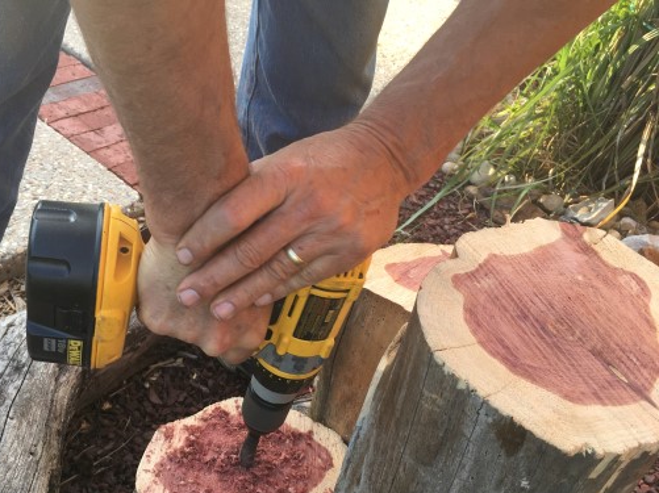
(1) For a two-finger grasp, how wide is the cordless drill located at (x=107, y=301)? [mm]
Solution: It's about 104 mm across.
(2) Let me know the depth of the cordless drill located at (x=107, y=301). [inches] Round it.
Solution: Its depth is about 36 in.
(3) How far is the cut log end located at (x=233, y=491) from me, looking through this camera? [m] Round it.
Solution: The camera is 1.03 m from the cut log end located at (x=233, y=491).
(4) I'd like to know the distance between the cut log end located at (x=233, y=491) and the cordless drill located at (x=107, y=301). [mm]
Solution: I'd say 224 mm.
